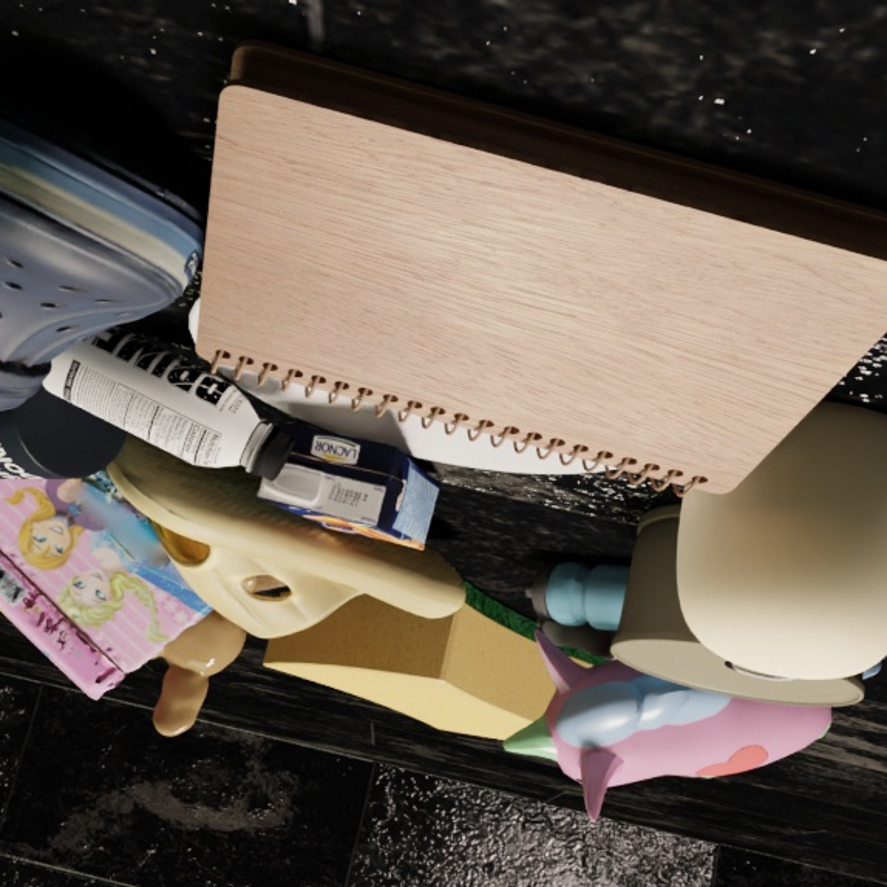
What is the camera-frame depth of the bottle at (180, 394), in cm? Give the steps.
Edge pixels: (61, 354), (285, 463)
Physical size across the view ≈ 11.4 cm
Size in pixels = √((285 − 61)² + (463 − 354)²) = 249 px
Focal length ≈ 1420 px
Distance from the camera = focal length × physical size / size in pixels = 1420 × 11.4 / 249 = 65.0 cm
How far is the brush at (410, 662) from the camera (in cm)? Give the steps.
Edge pixels: (277, 638), (524, 728)
Physical size across the view ≈ 20.9 cm
Size in pixels = √((524 − 277)² + (728 − 638)²) = 263 px
Distance from the camera = focal length × physical size / size in pixels = 1420 × 20.9 / 263 = 112.8 cm
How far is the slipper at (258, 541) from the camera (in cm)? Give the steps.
Edge pixels: (106, 468), (455, 613)
Physical size across the view ≈ 22.0 cm
Size in pixels = √((455 − 106)² + (613 − 468)²) = 378 px
Distance from the camera = focal length × physical size / size in pixels = 1420 × 22.0 / 378 = 82.6 cm
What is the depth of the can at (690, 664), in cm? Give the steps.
Edge pixels: (643, 516), (847, 706)
Physical size across the view ≈ 14.6 cm
Size in pixels = √((847 − 643)² + (706 − 516)²) = 279 px
Distance from the camera = focal length × physical size / size in pixels = 1420 × 14.6 / 279 = 74.3 cm
